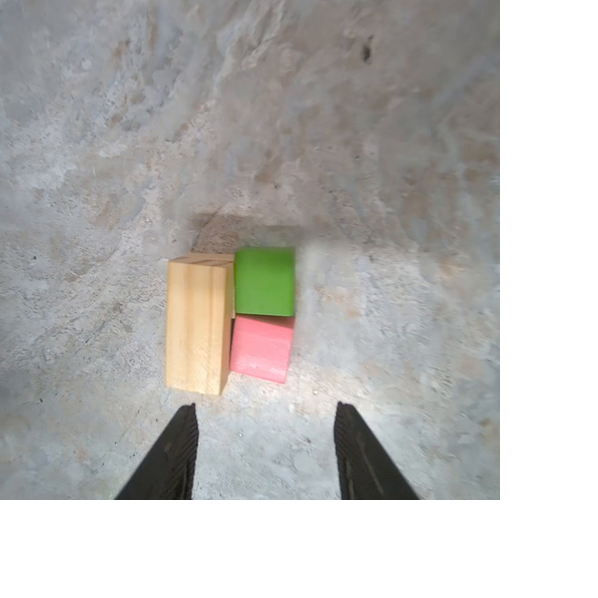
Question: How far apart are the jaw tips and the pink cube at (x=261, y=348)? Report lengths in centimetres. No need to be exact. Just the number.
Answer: 6

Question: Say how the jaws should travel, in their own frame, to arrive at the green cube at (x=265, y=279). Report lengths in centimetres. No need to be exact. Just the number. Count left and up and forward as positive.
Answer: [0, 1, 7]

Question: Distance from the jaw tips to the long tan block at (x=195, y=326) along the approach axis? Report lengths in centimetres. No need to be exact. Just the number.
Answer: 5

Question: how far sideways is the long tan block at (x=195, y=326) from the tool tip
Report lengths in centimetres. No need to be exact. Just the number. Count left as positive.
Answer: 3

